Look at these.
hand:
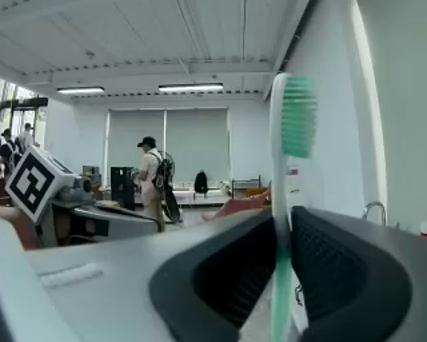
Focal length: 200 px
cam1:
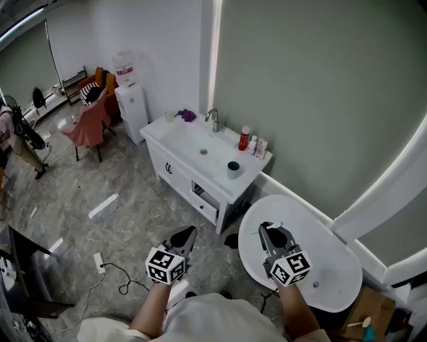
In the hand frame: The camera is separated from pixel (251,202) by 8.0 ft.
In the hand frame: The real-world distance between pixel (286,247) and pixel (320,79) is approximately 6.2 ft.
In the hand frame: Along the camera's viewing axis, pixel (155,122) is 18.8 ft out.
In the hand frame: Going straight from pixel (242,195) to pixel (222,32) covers 13.4 ft.
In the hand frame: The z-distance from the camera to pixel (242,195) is 18.1 ft.
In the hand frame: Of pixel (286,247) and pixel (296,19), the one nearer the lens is pixel (286,247).
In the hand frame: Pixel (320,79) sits 5.0 ft from the camera.
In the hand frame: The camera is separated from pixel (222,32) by 7.8 ft.
